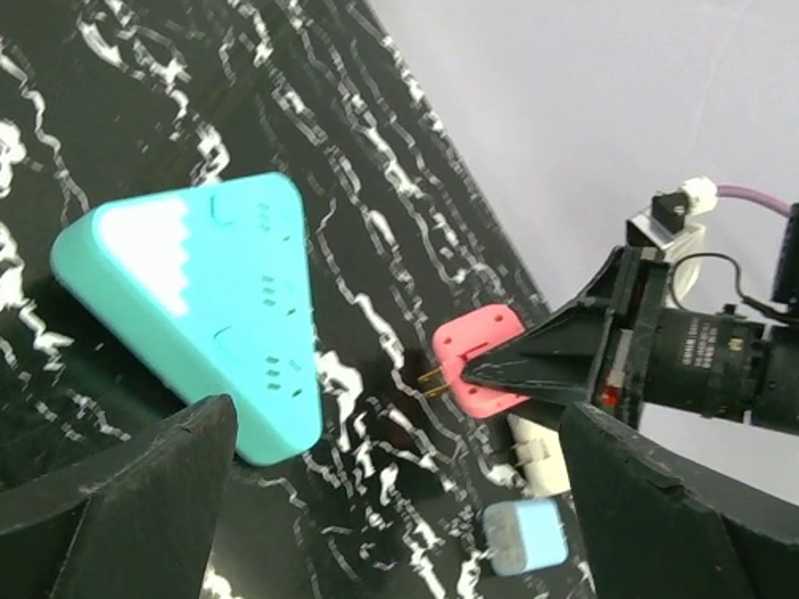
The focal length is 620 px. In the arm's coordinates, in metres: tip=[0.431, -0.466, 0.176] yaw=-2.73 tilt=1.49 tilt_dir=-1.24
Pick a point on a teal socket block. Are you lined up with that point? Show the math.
Teal socket block: pixel (193, 273)
Going straight down, the gripper lands at: (136, 550)
Gap right in the image ~ -0.021 m, ignoring height (the point only appears right of the landing spot because of the viewpoint)
Gap up in the image ~ 0.101 m
Image right, in the arm's axes = (cos(yaw), sin(yaw)) = (cos(-2.73), sin(-2.73)) = (-0.916, -0.400)
Image up, in the arm's axes = (-sin(yaw), cos(yaw)) = (0.400, -0.916)
Move = gap right * image right + gap up * image up = -0.021 * (-0.916, -0.400) + 0.101 * (0.400, -0.916) = (0.060, -0.084) m
New position = tip + move = (0.431, -0.466) + (0.060, -0.084) = (0.491, -0.550) m
Distance to move = sqrt(0.060**2 + (-0.084)**2) = 0.103 m
Lined up (within 0.02 m)? 0.103 >= 0.02, so no
